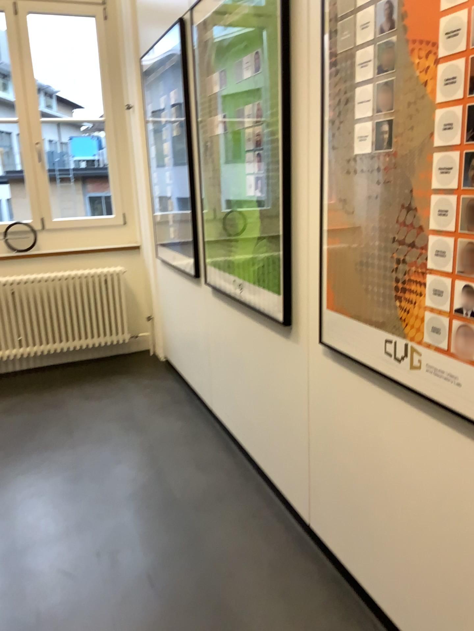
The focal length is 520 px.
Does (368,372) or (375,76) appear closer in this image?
(375,76)

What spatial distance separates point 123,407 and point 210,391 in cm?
70

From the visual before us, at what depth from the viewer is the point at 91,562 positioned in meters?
1.97

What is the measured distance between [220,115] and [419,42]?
123 cm

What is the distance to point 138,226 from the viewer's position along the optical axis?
4152 millimetres

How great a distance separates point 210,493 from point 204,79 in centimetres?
186

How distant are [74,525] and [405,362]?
5.27ft

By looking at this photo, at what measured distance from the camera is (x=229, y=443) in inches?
109

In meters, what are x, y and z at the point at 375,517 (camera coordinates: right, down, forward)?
(0.41, 0.62, 1.56)

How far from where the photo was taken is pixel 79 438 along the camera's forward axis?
2.90m

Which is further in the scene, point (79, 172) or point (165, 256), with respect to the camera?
point (79, 172)

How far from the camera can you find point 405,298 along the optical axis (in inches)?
50.2

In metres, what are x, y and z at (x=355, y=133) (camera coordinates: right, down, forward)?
(0.31, -0.46, 1.37)

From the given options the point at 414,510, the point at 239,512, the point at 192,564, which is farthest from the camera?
the point at 239,512

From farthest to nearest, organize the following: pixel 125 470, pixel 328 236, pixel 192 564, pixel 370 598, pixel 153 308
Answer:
1. pixel 153 308
2. pixel 125 470
3. pixel 192 564
4. pixel 370 598
5. pixel 328 236

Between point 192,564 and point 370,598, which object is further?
point 192,564

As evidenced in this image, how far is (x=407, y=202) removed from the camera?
1.26 m

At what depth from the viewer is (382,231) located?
51.8 inches

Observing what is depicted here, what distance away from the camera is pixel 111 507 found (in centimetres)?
229

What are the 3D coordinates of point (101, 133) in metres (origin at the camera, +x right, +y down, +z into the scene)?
(-1.03, -1.35, 4.02)

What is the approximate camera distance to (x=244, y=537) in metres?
2.06

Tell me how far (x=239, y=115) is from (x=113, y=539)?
1745mm

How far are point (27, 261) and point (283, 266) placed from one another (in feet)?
8.85
